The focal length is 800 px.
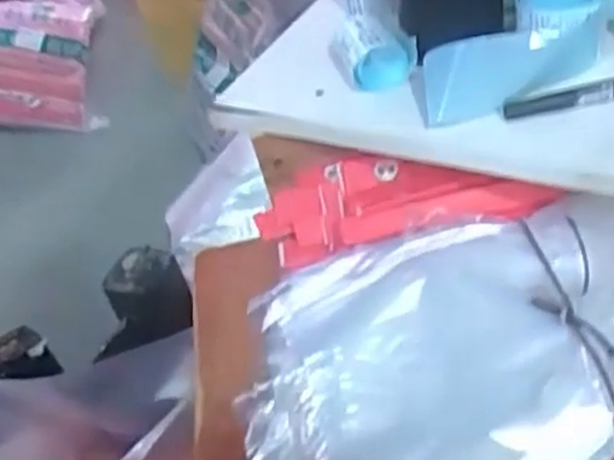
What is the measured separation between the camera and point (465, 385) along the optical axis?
1.631ft

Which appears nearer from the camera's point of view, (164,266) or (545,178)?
(545,178)

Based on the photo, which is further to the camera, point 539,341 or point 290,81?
point 290,81

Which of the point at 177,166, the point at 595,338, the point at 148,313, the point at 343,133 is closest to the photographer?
the point at 595,338

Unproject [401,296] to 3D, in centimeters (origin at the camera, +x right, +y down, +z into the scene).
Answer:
(6.7, 4.7, 55.8)

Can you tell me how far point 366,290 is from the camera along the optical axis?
57.2cm

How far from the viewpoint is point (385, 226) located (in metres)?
0.605

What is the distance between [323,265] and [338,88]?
138 millimetres

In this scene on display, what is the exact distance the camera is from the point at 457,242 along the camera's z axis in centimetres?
57.1

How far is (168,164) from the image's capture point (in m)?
1.756

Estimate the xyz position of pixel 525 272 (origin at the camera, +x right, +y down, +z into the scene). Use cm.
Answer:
(15.1, 3.0, 53.3)

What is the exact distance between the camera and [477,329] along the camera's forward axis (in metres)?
0.522

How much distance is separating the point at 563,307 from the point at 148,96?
56.77 inches

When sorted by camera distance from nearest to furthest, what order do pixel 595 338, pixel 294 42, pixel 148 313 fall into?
1. pixel 595 338
2. pixel 294 42
3. pixel 148 313

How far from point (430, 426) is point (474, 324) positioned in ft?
0.259

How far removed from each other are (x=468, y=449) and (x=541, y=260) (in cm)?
14.5

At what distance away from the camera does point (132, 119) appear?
1.804m

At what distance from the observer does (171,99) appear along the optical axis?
5.843 ft

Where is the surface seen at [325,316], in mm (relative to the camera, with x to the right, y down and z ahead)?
(14, 61, 570)

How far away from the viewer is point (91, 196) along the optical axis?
1900mm

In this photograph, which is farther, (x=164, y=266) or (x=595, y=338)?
(x=164, y=266)

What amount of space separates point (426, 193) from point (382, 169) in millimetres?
44

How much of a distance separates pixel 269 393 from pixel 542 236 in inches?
8.78
